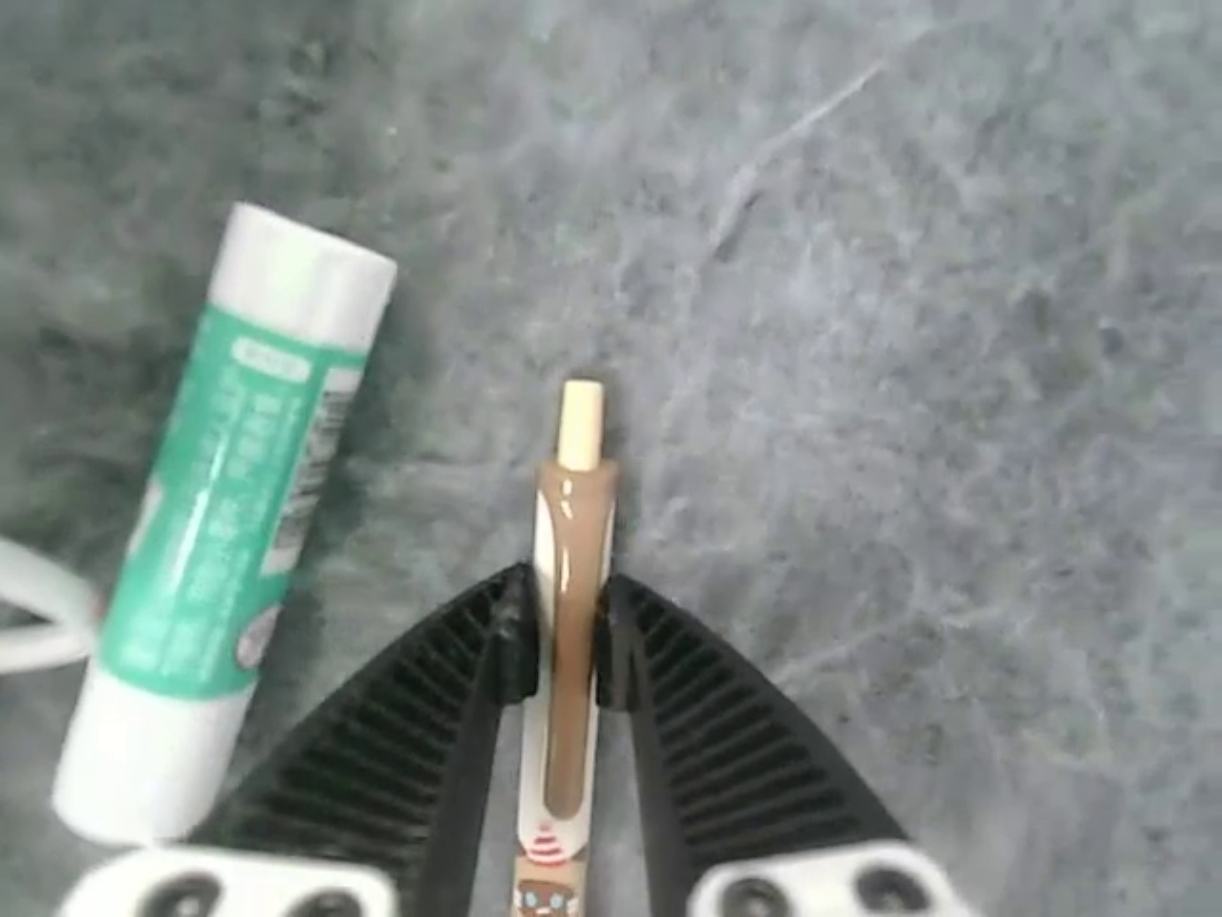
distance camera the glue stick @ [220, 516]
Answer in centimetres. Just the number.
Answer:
10.3
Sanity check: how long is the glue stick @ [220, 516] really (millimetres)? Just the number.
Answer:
81
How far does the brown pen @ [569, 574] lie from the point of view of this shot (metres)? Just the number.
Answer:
0.115
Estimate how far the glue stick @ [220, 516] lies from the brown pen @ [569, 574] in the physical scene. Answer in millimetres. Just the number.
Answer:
43
